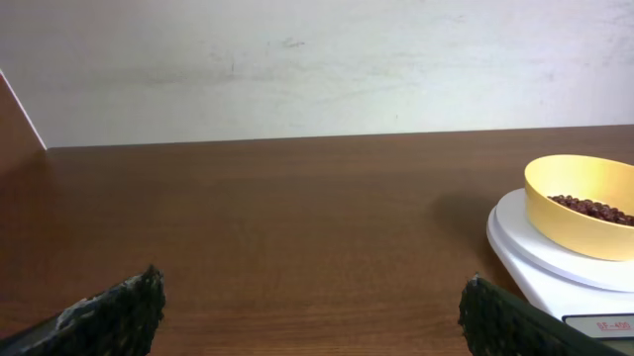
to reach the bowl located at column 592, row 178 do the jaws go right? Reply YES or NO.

YES

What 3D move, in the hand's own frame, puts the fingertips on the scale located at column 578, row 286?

right by 0.217 metres, down by 0.124 metres, forward by 0.128 metres

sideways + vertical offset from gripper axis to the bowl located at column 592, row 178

right by 0.284 metres, down by 0.072 metres

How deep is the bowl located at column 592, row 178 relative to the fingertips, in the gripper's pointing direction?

0.224 metres

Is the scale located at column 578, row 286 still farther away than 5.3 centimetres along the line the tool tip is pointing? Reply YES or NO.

YES

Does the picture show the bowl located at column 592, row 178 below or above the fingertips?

above

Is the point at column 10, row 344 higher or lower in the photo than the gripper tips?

lower

